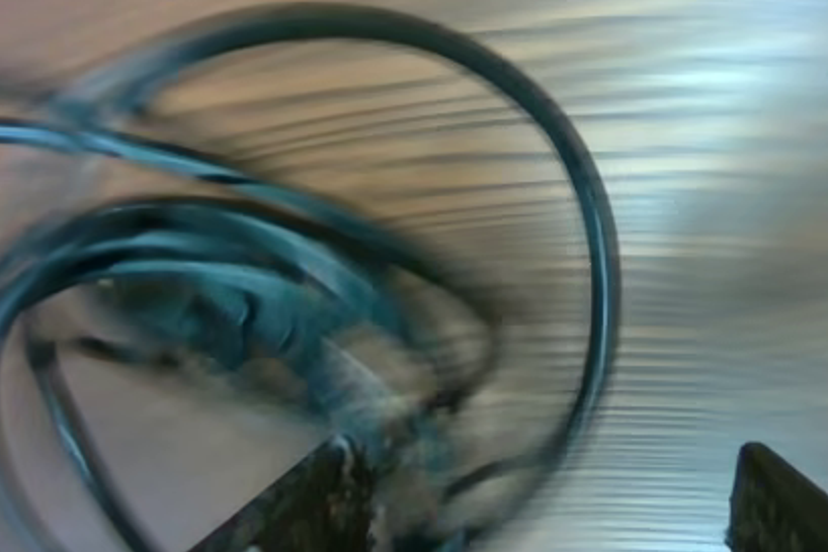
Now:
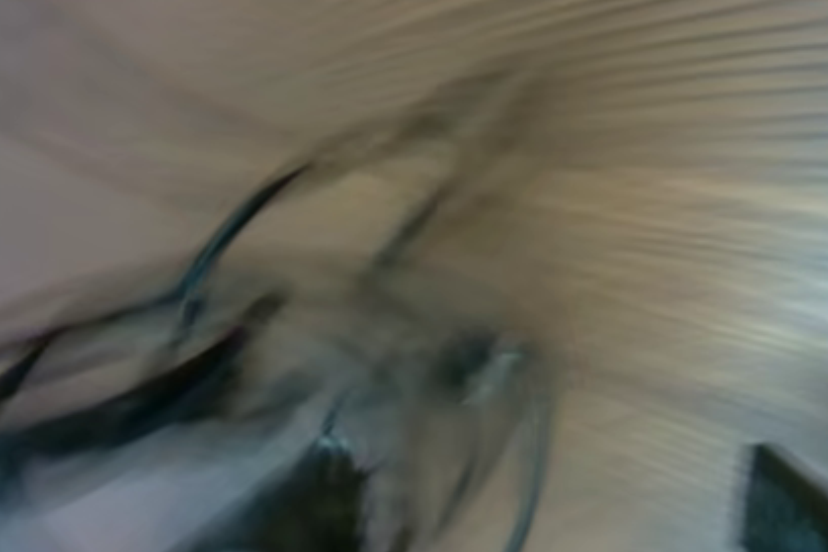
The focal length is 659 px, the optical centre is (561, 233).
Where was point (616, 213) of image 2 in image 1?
[224, 128]
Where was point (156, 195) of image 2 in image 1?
out of view
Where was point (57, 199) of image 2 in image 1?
out of view
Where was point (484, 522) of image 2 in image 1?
[188, 501]
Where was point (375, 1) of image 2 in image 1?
out of view
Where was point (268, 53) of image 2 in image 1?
out of view
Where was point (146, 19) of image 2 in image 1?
out of view
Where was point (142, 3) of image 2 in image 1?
out of view
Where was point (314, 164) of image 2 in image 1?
out of view
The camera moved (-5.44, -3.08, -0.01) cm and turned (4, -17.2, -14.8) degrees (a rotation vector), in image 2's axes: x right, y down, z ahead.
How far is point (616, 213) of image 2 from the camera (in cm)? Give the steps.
Same point in image 1: (224, 128)
Lens distortion: small
With the camera's turn undone = (224, 128) rotated by (-4, 17.2, 14.8) degrees = (474, 132)
Shift in x = 474 - 616 = -142 px
Pixels from centre = 474 - 561 = -87 px
Depth = (focal length * move right - pixels from centre * move ahead) / shift = (659 * (-5.44) - (-87) * (-0.01)) / (-142) = (-3584.96 - 0.87) / (-142) = -3585.83 / (-142) = 25.3 cm
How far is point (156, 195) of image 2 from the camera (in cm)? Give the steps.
Same point in image 1: out of view, so can't triangulate
Estimated depth: about 45.4 cm
